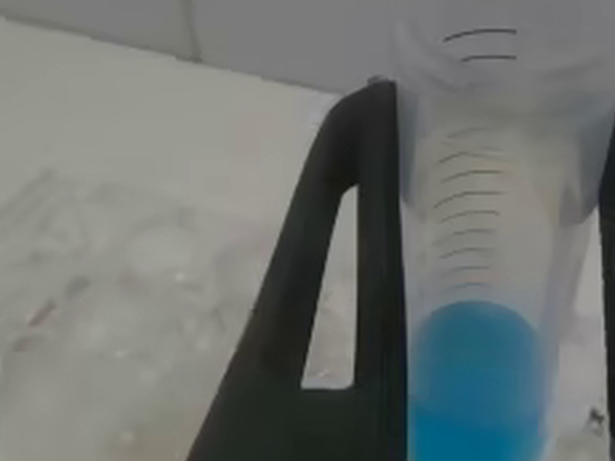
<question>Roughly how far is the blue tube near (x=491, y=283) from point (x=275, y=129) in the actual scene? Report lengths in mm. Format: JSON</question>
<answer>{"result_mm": 378}</answer>
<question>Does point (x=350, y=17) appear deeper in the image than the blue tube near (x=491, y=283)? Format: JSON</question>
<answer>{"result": true}</answer>
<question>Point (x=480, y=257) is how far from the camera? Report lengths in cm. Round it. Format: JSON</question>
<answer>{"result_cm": 12}</answer>
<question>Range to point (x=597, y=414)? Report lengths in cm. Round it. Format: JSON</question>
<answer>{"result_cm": 33}</answer>
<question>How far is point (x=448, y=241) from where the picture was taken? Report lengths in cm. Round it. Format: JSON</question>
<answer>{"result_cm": 12}</answer>
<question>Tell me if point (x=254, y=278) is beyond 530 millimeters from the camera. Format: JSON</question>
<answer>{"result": false}</answer>
